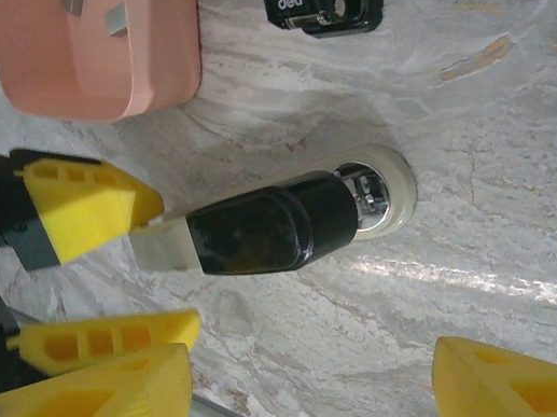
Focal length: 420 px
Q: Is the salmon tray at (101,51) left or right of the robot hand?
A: Left.
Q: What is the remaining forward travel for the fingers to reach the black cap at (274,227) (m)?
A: 0.041 metres.
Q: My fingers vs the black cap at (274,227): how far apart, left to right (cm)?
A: 1.1 centimetres left.
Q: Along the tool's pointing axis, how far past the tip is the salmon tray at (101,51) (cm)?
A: 19.6 centimetres.
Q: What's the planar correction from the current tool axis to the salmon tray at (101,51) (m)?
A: 0.123 metres left; 0.047 metres up.
